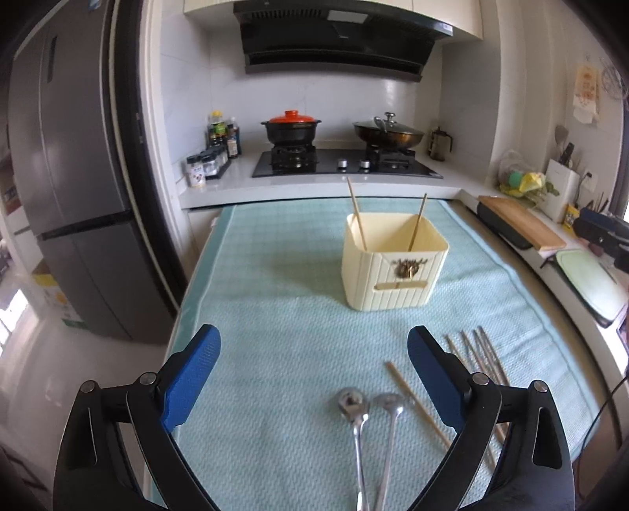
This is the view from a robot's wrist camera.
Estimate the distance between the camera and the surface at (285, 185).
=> Approximately 74.4 cm.
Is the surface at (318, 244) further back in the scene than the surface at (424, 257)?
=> Yep.
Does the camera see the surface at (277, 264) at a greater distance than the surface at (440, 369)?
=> Yep.
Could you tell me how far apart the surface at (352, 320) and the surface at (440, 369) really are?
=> Approximately 33.3 cm.
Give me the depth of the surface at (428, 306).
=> Approximately 42.3 cm.
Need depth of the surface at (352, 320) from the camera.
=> Approximately 40.1 cm.
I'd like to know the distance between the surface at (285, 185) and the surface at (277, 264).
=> Approximately 33.1 cm.
